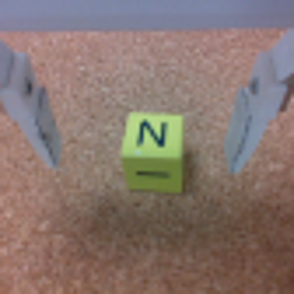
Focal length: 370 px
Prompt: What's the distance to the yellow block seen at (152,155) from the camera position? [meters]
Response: approximately 0.208 meters

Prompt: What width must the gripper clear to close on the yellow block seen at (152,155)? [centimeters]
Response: approximately 3.2 centimeters

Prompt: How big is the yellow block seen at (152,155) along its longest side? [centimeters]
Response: approximately 4.8 centimeters

